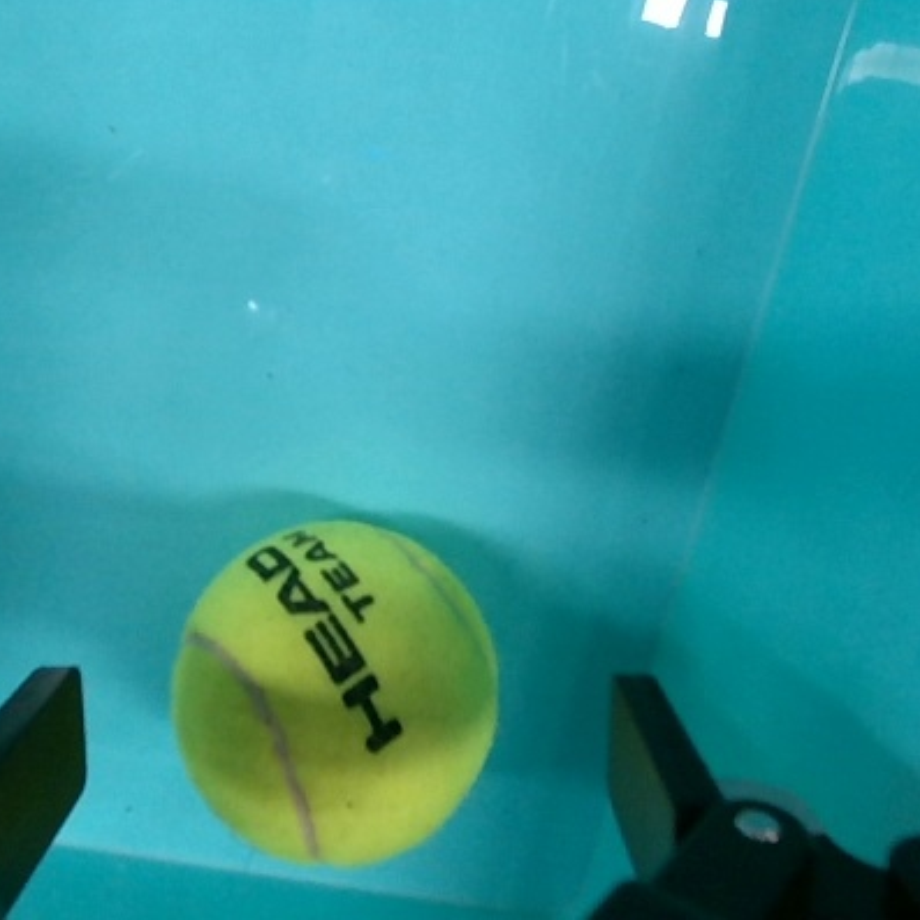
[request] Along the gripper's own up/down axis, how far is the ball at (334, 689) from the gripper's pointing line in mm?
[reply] up 5 mm
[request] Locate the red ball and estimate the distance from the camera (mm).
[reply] red ball not visible
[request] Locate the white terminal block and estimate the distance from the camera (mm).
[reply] can't see any white terminal block
